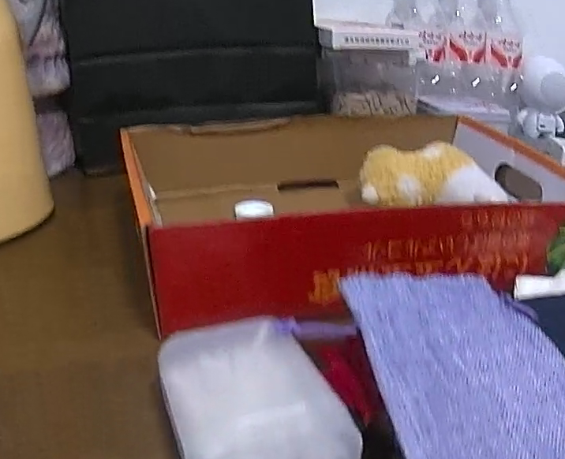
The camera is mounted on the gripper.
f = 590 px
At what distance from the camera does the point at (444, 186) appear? 47.1 centimetres.
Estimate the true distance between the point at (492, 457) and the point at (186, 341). 14.4 centimetres.
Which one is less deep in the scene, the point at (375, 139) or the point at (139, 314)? The point at (139, 314).
